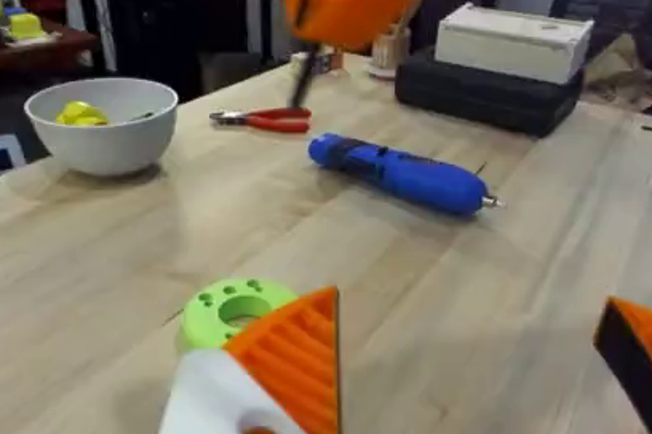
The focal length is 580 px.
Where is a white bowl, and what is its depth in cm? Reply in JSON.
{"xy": [101, 128], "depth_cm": 55.0}
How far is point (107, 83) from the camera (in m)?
0.665
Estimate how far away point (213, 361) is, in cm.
15.0
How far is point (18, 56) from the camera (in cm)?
137.7
